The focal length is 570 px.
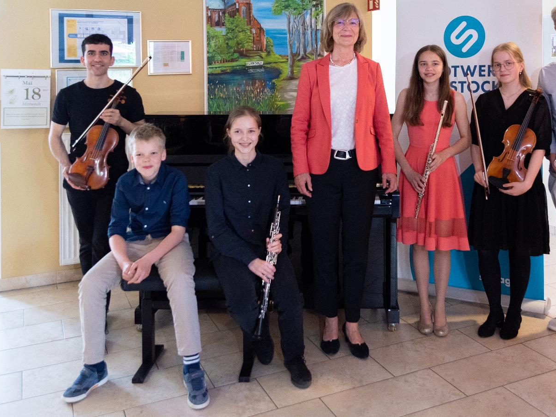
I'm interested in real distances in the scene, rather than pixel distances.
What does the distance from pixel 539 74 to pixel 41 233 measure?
2.95m

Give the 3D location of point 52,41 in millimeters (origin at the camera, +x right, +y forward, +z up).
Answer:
(-1315, 3324, 975)

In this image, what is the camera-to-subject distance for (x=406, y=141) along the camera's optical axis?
10.8ft

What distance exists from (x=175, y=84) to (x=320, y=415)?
2211 millimetres

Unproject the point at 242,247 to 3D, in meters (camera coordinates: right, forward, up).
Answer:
(-0.15, 2.32, -0.16)

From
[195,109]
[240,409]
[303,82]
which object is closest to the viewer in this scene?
[240,409]

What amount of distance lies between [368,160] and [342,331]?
908mm

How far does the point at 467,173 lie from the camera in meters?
3.13

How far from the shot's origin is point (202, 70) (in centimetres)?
350

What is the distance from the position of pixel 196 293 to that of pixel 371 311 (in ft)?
3.16

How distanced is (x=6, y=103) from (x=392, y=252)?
2336mm

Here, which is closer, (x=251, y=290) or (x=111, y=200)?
(x=251, y=290)

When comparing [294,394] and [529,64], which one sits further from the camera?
[529,64]

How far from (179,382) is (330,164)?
1111mm

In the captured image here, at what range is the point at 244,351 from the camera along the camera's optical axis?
7.81 feet

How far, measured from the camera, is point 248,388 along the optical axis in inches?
89.9

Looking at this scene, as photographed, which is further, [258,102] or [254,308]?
[258,102]

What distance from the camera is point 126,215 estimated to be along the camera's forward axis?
2.44 metres

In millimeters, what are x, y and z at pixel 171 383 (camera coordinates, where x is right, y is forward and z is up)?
(-434, 2318, -713)

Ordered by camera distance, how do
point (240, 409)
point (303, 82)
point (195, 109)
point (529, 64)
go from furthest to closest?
point (195, 109) > point (529, 64) > point (303, 82) > point (240, 409)

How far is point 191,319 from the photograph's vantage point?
2.23 metres

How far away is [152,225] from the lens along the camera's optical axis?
2.43 meters

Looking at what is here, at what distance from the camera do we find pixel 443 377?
7.69ft
